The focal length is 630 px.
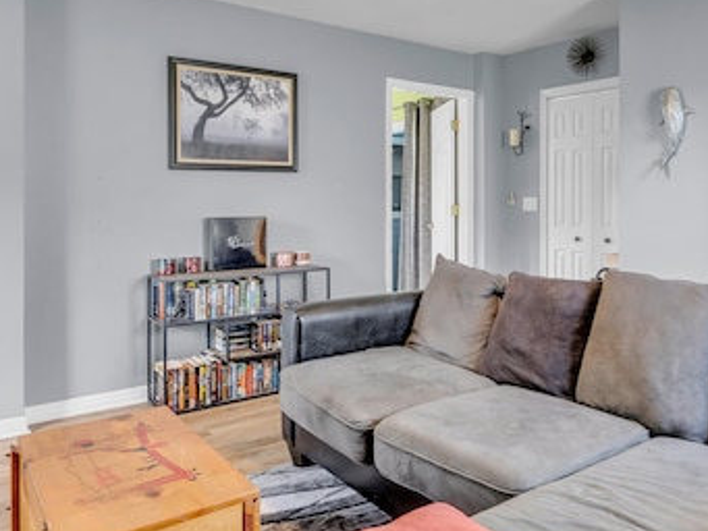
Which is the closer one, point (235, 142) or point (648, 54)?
point (648, 54)

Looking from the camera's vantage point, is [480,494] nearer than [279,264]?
Yes

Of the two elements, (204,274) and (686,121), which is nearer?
(686,121)

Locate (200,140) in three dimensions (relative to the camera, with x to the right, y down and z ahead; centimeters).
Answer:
(-95, -82, 422)

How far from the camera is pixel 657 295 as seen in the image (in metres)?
1.95

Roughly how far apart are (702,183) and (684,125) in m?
0.34

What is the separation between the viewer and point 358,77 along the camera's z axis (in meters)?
4.79

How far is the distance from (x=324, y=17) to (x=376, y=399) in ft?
10.2

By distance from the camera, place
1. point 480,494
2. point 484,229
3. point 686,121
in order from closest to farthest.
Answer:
point 480,494 < point 686,121 < point 484,229

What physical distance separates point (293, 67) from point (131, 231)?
156cm

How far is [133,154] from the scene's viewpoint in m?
4.07

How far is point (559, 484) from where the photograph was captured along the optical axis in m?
1.57

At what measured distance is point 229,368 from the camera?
4.06 m

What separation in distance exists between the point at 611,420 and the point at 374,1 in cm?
313

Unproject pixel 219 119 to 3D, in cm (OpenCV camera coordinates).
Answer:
(-85, -96, 427)

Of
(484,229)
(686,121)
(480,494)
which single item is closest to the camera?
(480,494)

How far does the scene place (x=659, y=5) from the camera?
3248mm

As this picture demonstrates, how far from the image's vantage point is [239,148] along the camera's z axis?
4.35m

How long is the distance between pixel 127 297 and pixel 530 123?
334 cm

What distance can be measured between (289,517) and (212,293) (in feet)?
6.21

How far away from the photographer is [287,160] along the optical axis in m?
4.53

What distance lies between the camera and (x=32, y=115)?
12.5ft

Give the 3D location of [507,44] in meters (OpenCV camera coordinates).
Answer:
(1.28, -1.84, 4.99)
